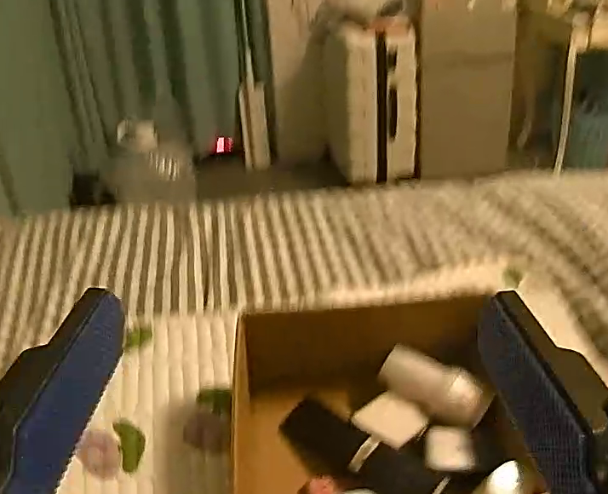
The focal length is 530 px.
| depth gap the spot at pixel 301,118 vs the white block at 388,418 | 1.9 m. |
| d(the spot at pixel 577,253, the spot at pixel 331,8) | 1.8 m. |
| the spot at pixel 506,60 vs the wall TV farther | Not found. |
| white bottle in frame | Yes. |
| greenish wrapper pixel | Greenish wrapper not visible. |
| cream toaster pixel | Not in this picture. |
